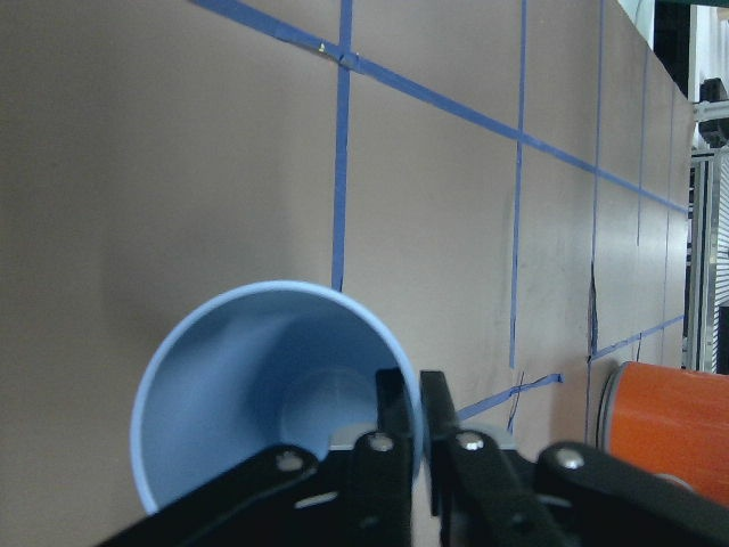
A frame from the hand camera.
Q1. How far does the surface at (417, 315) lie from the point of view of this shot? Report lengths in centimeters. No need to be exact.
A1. 37 centimeters

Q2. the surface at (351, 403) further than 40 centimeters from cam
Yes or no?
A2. no

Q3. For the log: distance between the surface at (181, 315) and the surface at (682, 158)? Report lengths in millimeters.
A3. 1167 millimeters

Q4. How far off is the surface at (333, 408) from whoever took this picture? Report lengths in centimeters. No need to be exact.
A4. 24 centimeters

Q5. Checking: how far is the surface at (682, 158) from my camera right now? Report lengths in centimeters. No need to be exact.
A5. 111 centimeters

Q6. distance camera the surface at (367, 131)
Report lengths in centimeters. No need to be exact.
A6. 32 centimeters

